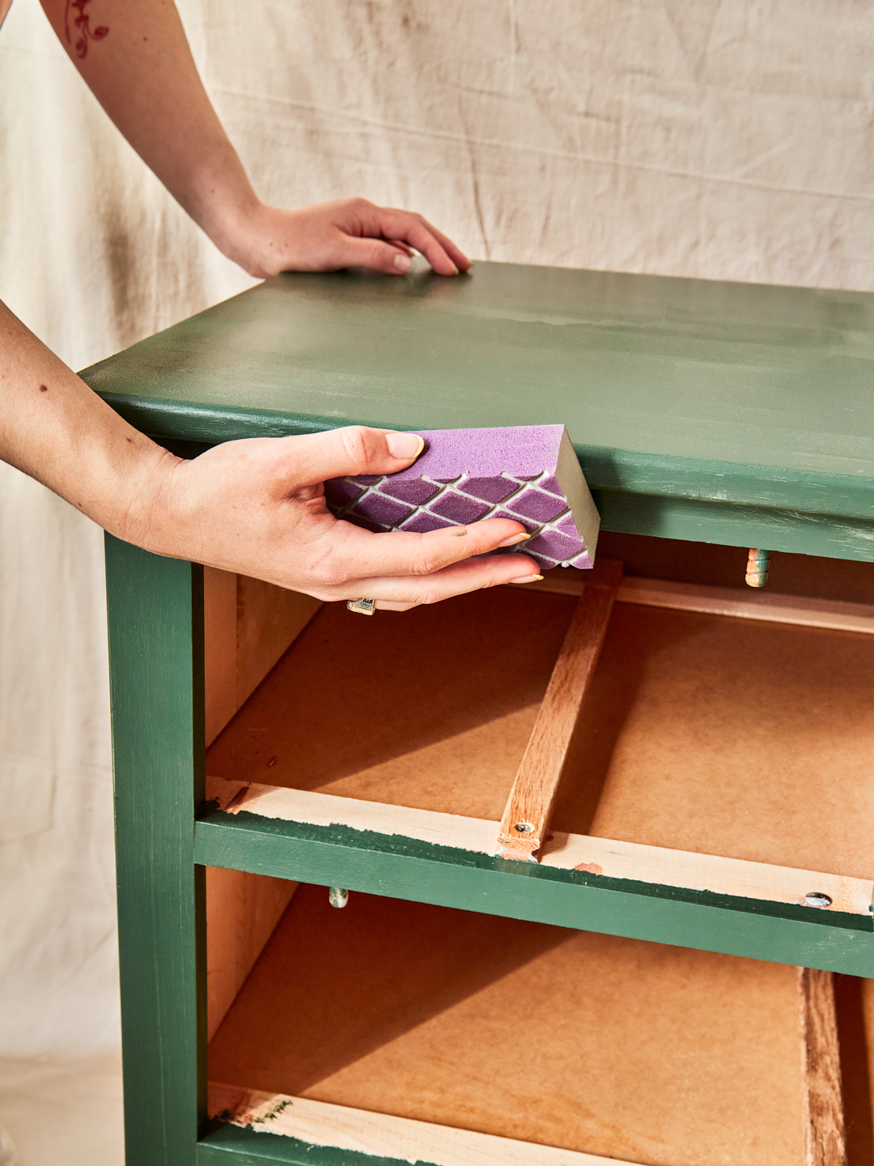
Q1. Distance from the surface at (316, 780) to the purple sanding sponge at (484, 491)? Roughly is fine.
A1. 23 cm

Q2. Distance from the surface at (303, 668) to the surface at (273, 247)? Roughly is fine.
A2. 25 cm

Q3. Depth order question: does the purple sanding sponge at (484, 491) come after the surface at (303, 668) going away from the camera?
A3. no

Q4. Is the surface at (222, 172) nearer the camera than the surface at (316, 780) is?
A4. no

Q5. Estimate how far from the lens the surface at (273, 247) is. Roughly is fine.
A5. 99 cm

